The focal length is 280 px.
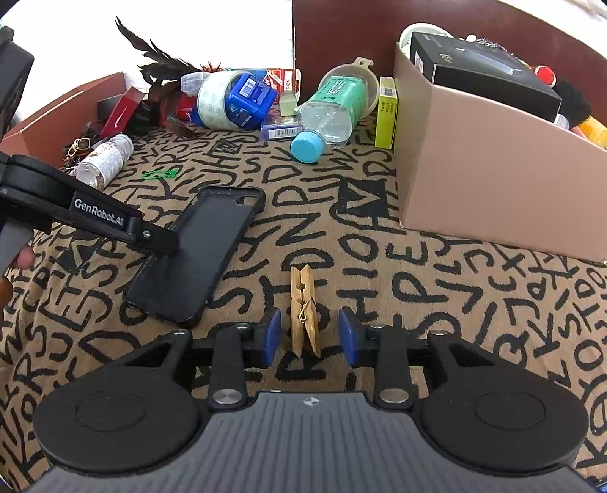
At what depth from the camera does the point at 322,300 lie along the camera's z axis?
0.558 ft

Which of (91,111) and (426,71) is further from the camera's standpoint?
(91,111)

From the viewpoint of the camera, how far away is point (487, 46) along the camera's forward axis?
162mm

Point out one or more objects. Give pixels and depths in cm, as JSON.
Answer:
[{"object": "clothespin", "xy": [304, 309], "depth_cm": 15.4}]

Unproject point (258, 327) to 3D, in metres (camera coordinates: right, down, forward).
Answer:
(-0.020, 0.029, 0.101)

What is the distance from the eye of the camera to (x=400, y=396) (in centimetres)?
5.7

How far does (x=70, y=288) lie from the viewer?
0.548 ft

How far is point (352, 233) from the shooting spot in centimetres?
21.1

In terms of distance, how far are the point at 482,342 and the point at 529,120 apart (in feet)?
0.46

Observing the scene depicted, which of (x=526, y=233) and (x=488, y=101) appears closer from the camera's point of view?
(x=488, y=101)

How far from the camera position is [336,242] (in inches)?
8.02

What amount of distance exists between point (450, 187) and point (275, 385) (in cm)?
16.7

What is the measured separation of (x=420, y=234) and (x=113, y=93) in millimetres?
600

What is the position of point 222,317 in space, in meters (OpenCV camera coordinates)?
(-0.053, 0.042, 0.161)

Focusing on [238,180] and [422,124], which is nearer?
[422,124]

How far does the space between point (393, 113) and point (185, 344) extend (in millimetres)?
287

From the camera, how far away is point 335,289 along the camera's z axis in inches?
6.90

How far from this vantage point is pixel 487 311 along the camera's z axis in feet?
0.51
